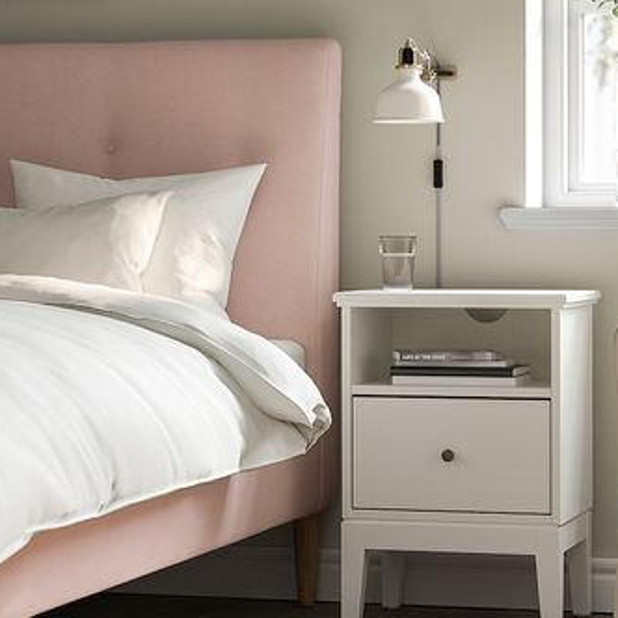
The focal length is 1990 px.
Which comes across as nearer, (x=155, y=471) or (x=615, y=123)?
(x=155, y=471)

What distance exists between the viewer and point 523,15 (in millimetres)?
4496

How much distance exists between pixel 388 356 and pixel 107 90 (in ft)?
2.91

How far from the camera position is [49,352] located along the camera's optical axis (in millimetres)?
3093

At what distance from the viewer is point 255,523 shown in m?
3.99

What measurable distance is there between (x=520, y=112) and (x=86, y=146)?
3.26ft

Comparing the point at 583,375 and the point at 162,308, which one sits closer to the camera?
the point at 162,308

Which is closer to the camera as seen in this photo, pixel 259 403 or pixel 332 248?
pixel 259 403

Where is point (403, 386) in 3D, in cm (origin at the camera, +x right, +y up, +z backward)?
(20, -16, -419)

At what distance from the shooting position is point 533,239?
14.8 feet

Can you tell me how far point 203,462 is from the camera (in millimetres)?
3410

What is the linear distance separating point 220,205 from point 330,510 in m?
0.78

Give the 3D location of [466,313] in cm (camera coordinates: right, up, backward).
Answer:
(36, -1, -454)

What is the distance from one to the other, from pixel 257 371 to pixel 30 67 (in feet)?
4.23

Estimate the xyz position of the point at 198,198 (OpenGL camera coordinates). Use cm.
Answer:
(-24, 24, -431)

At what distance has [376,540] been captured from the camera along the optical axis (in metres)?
4.18

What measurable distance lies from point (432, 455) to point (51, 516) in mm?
1465

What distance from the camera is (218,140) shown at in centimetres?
449

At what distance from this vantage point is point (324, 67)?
176 inches

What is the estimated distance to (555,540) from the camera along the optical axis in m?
4.08

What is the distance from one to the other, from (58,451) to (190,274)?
1413 mm
